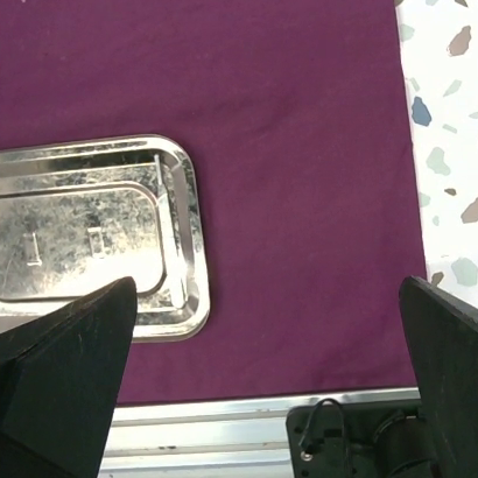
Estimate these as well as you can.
[request] What is the lateral distance, with direction, from the gripper tips to the cloth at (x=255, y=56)?
[reply] Left 0.011 metres.
[request] The tray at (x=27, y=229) right of the gripper? Write 1 for yes and 0 for no.
[reply] 0
[request] Along the line the hand is pointing, how far ahead of the fingertips does the cloth lie?
[reply] 0.231 metres.
[request] The tray — how far ahead of the fingertips along the approach axis?
[reply] 0.165 metres.
